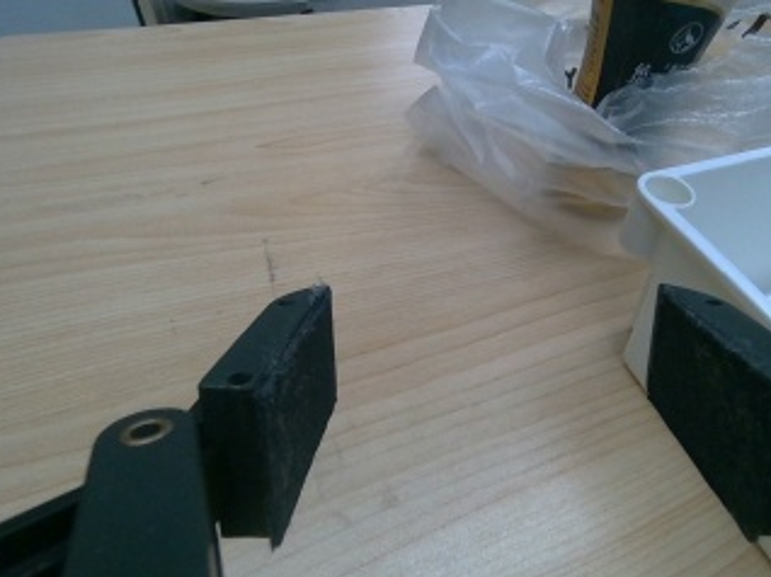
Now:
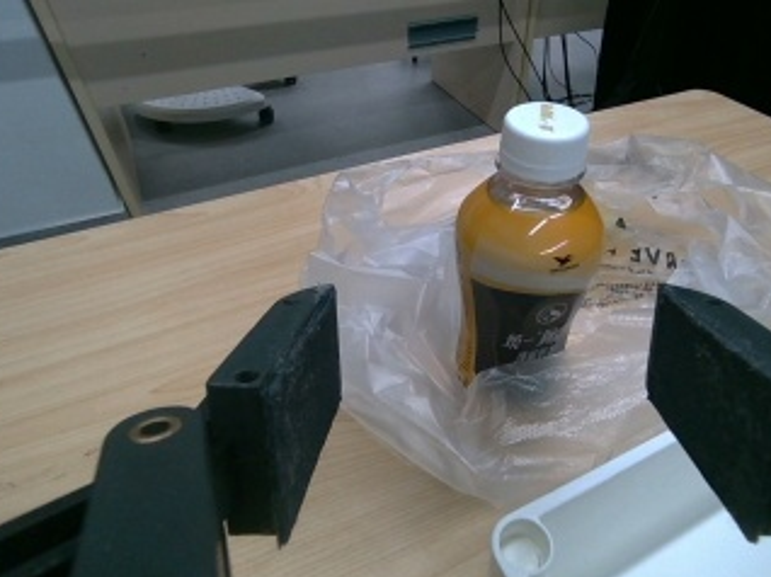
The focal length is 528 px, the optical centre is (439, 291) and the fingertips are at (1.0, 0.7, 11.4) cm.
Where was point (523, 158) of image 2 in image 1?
out of view
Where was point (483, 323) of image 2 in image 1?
[613, 48]
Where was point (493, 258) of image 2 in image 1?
out of view
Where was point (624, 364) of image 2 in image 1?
[763, 83]
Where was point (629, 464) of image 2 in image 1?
out of view
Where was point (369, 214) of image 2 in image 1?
out of view
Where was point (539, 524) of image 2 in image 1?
[682, 182]
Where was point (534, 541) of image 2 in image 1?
[678, 190]
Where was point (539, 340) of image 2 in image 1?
[667, 72]
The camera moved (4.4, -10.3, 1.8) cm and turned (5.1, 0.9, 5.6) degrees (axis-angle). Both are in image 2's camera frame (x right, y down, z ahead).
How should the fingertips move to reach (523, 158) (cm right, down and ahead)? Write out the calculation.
Same point in image 1: out of view, so can't triangulate
Depth ≈ 17.7 cm
Right of the camera = (x − centre x) × depth ÷ focal length = (523 − 439) × 17.7 ÷ 528 = 2.8 cm
Down from the camera = (y − centre y) × depth ÷ focal length = (158 − 291) × 17.7 ÷ 528 = -4.5 cm
From the fingertips = (right, down, depth) − fingertips = (2.8, -4.5, 17.7) − (1.0, 0.7, 11.4) = (1.8, -5.2, 6.3) cm
Between the fingers? no
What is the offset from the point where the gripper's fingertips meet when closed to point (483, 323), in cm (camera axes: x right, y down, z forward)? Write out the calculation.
Same point in image 1: (613, 48)
Lens distortion: small
Corrected for the turn = (613, 48) rotated by (-5.1, -0.9, -5.6) degrees = (576, 89)
Parallax in y = 89 − 323 = -234 px
Pixels from centre = 89 − 291 = -202 px
Depth = (focal length × move down − pixels from centre × move ahead) ÷ parallax = (528 × (-10.3) − (-202) × 1.8) ÷ (-234) = (-5438.4 − (-363.6)) ÷ (-234) = -5074.8 ÷ (-234) = 21.7 cm
Right of the camera = (x − centre x) × depth ÷ focal length = (483 − 439) × 21.7 ÷ 528 = 1.8 cm
Down from the camera = (y − centre y) × depth ÷ focal length = (323 − 291) × 21.7 ÷ 528 = 1.3 cm
From the fingertips = (right, down, depth) − fingertips = (1.8, 1.3, 21.7) − (1.0, 0.7, 11.4) = (0.8, 0.6, 10.3) cm
Between the fingers? no
